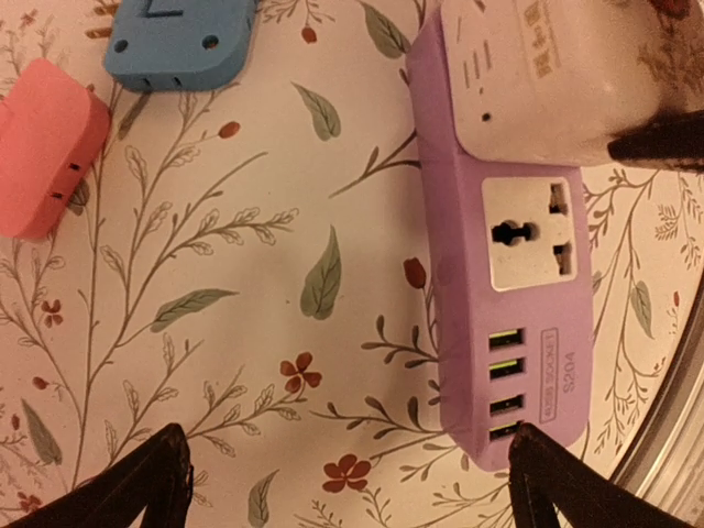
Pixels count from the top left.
[request] Tearing strips off a print of this image starting at its bottom, which of the pink adapter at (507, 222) or the white plug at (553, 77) is torn away first? Return JSON.
[reply] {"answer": "the pink adapter"}
[request] If the pink adapter were moved to exactly where the white plug is, would it look smaller in the photo? Return JSON.
[reply] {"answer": "no"}
[request] From the camera's view, is it false that the pink adapter is to the left of the gripper? Return JSON.
[reply] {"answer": "yes"}
[request] Relative to the gripper in the camera image, which side does the pink adapter occupy, left or right? Return JSON.
[reply] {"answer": "right"}
